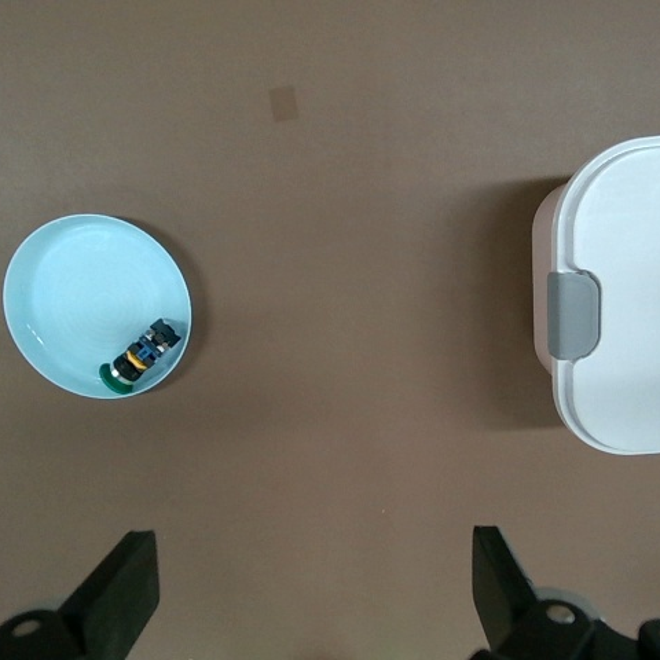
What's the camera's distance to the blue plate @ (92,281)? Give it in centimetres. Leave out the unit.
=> 54
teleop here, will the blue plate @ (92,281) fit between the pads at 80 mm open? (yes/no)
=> no
